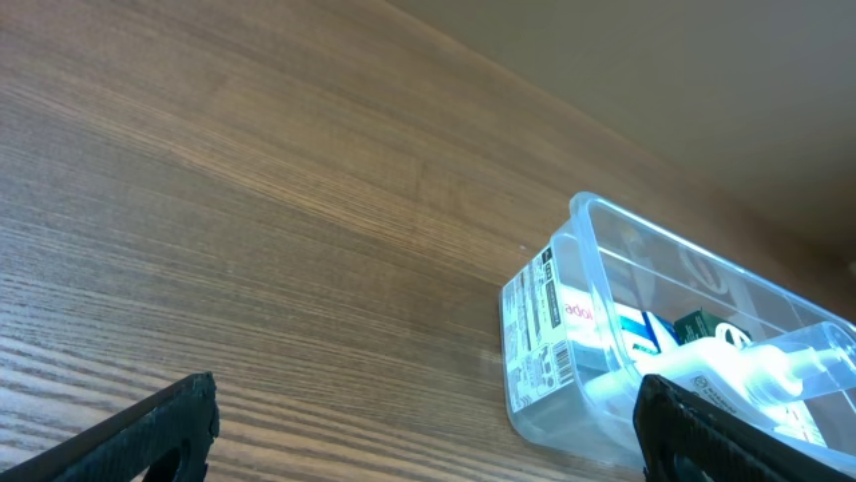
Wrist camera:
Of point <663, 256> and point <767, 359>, point <663, 256> is lower.
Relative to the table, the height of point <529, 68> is 1.6 centimeters.
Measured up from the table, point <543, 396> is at 4.1 centimeters.
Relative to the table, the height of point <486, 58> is 0.0 centimeters.
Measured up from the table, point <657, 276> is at 6.9 centimeters.
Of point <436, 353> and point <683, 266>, point <683, 266> is higher.
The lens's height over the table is 21.5 centimeters.
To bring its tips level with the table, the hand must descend 13.1 centimeters.
